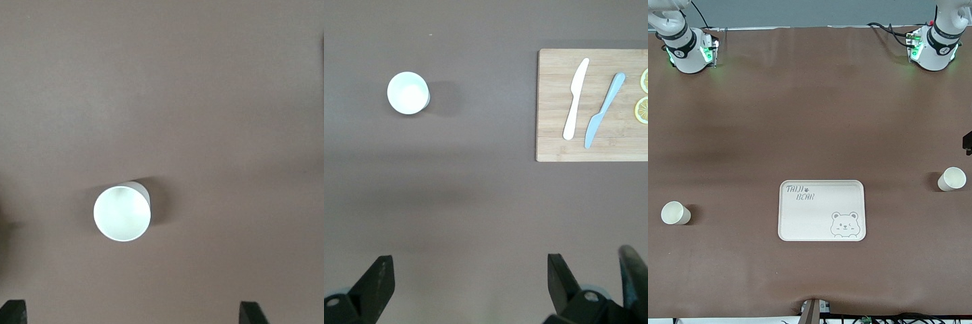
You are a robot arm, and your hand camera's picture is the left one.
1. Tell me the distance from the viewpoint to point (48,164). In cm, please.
56.1 cm
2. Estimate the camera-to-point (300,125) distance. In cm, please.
52.5 cm
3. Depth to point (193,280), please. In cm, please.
57.2 cm
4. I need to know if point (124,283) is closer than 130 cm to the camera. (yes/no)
yes
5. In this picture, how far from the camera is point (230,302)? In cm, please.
57.3 cm
